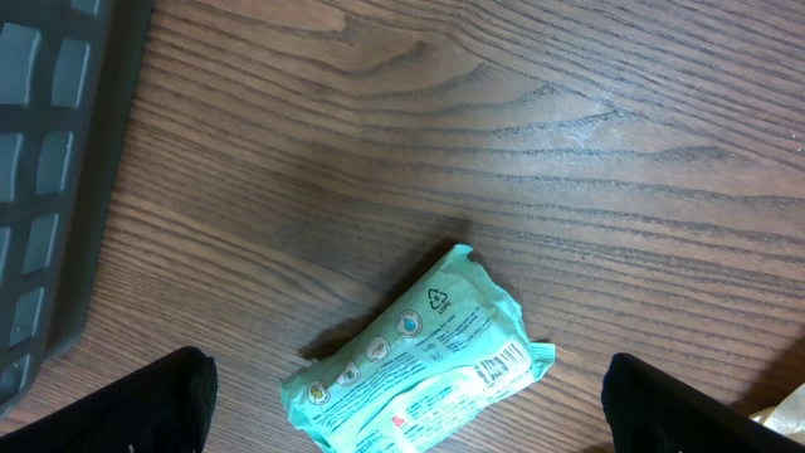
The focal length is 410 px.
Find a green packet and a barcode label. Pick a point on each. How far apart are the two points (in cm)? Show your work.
Green packet: pixel (443, 356), depth ≈ 19.3 cm
Barcode label: pixel (507, 365), depth ≈ 19.7 cm
Difference in the image plane ≈ 3.2 cm
Depth difference = 19.7 − 19.3 = 0.4 cm
Straight-line distance = √(difference in the image plane² + depth difference²) = √(3.2² + 0.4²) = 3.2 cm
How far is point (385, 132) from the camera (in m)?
0.200
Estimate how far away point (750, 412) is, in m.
0.210
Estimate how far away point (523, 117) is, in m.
0.192
